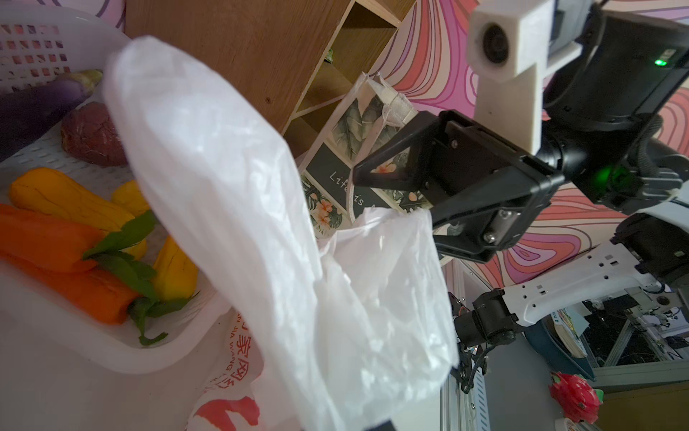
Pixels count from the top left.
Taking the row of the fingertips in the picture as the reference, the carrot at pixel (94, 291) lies above it.
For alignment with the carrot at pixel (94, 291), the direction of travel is left.
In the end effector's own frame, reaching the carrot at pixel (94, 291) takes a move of 224 millimeters to the left, 68 millimeters down and 105 millimeters forward.
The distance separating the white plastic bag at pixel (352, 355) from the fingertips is 19 millimeters.
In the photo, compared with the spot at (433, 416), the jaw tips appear higher.
